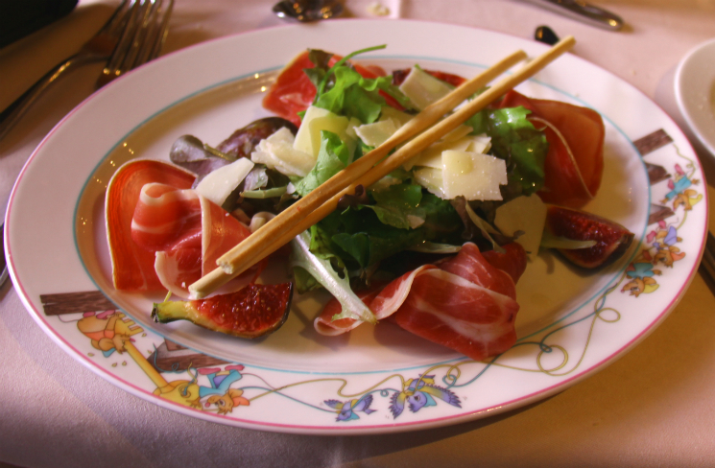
Please tell me the depth of the white ceramic plate near x=366, y=356 as seen from the camera. Use m. Use a full sentence.
The z-distance from the camera to the white ceramic plate near x=366, y=356 is 0.211 m.
How long is the thin breadstick near x=368, y=169, measured along its longest visible side, in m? Use a full sentence.
From one end to the other, the thin breadstick near x=368, y=169 is roughly 0.189 m.
Need to know how long the fig half near x=233, y=311 is before moving on. Use m. Use a full sentence.
Lengthwise, the fig half near x=233, y=311 comes in at around 0.055 m.
The white ceramic plate near x=366, y=356, length end to end, in m? Use a full sentence.
Taking its longest dimension, the white ceramic plate near x=366, y=356 measures about 0.292 m.
Need depth of the thin breadstick near x=368, y=169 from the camera. Use m. Use a full sentence.
The camera is separated from the thin breadstick near x=368, y=169 by 0.225 m.
Looking at the shaved parmesan near x=472, y=175, how wide is it, in m? Use a full sentence.
Edge to edge, the shaved parmesan near x=472, y=175 spans 0.027 m.
